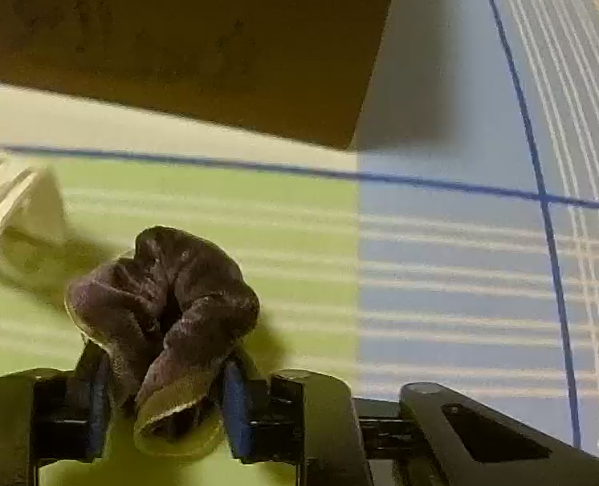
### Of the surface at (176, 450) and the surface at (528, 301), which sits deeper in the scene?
The surface at (528, 301), I'd say.

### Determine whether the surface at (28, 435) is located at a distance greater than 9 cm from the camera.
No

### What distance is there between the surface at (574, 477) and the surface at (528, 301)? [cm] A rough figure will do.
approx 14 cm

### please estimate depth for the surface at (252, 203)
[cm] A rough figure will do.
I'd say 20 cm.

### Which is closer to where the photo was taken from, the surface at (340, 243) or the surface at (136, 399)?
The surface at (136, 399), I think.

